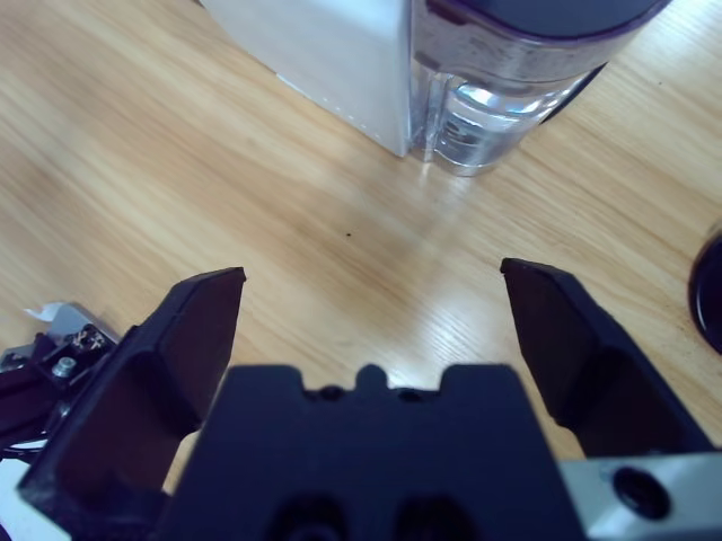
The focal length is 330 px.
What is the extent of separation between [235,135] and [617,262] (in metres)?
0.321

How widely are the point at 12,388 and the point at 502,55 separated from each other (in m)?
0.367

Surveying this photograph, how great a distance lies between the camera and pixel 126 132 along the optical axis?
11.56 inches

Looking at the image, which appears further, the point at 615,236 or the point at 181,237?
the point at 181,237

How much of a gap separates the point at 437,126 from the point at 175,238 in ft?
0.778

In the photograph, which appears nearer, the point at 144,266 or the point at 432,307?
the point at 432,307

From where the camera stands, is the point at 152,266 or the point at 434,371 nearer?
the point at 434,371

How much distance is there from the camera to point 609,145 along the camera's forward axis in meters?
0.248

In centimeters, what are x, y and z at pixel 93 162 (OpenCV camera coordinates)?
(-25.2, -11.2, 29.9)

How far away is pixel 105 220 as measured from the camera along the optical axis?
30.1 cm

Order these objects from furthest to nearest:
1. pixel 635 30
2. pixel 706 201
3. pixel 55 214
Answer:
pixel 55 214 > pixel 706 201 > pixel 635 30

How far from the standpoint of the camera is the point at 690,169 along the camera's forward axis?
24.2 centimetres

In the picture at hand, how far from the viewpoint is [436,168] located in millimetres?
264

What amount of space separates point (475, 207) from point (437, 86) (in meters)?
0.126

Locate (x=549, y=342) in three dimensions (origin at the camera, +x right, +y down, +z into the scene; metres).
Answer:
(0.049, 0.015, 0.092)

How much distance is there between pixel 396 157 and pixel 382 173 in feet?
0.053

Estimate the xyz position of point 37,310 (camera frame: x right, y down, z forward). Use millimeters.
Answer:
(-320, 23, 314)

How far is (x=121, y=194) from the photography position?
29.7 cm

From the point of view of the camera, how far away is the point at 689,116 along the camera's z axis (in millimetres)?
239

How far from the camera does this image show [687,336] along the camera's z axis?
0.817 ft

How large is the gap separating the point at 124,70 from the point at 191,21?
0.243ft

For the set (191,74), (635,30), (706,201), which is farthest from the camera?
(191,74)

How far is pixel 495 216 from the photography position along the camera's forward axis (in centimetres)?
26.1
